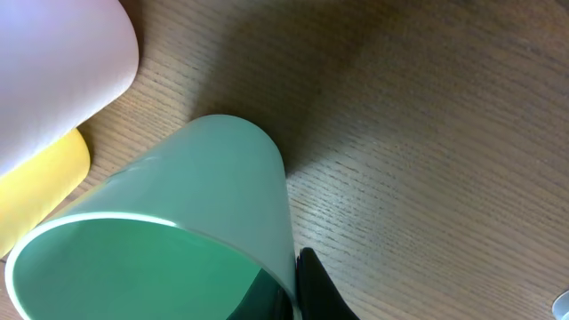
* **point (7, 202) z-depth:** 124 mm.
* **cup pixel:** (178, 223)
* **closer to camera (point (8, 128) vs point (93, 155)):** Point (8, 128).
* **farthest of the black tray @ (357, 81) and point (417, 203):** Not in view.
